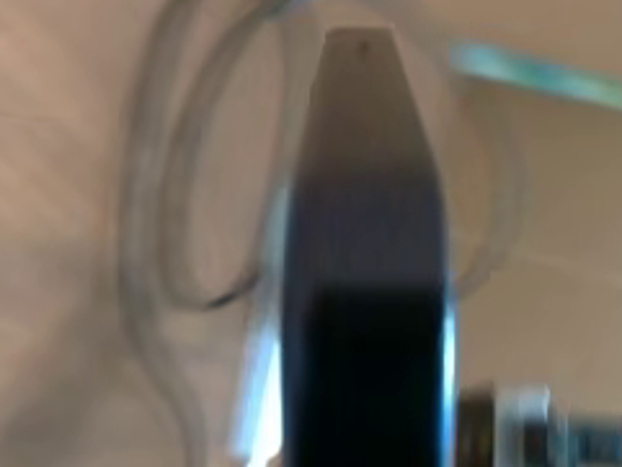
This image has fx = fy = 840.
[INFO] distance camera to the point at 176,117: 395mm
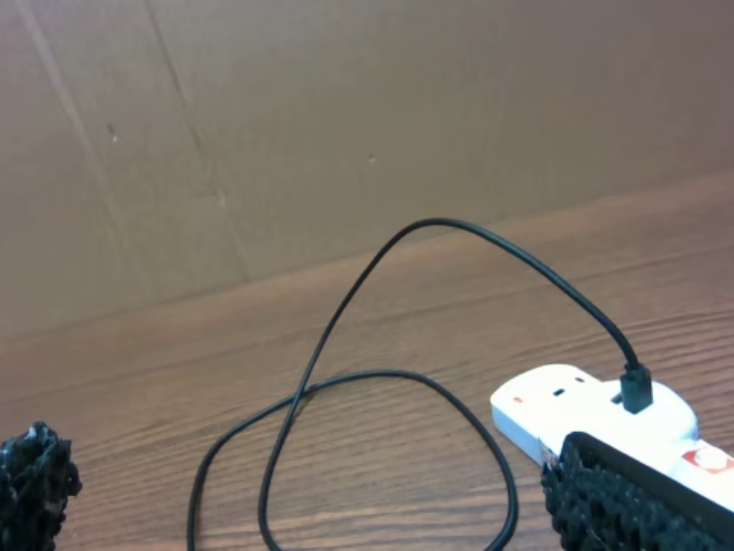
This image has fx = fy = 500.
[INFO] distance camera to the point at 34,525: 77mm
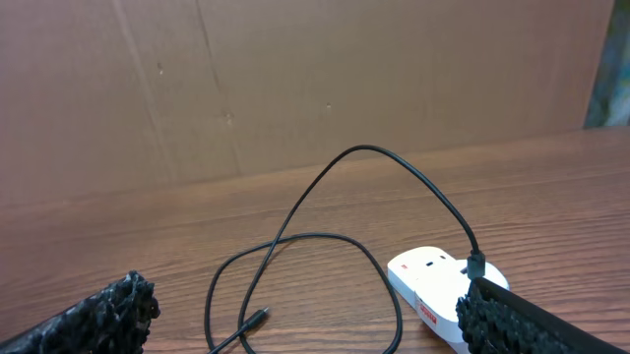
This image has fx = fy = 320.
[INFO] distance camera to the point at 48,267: 457mm
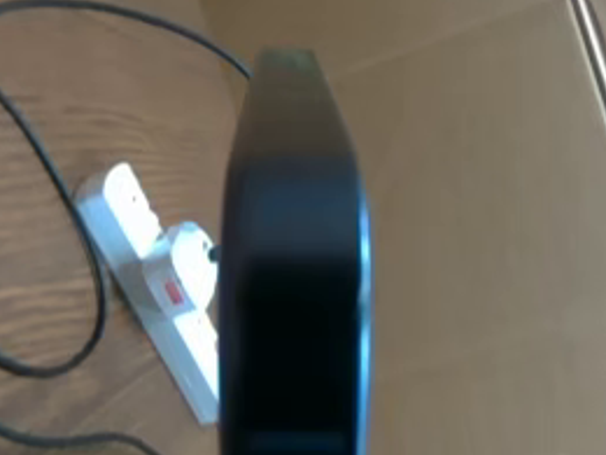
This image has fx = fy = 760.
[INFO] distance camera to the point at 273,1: 977mm
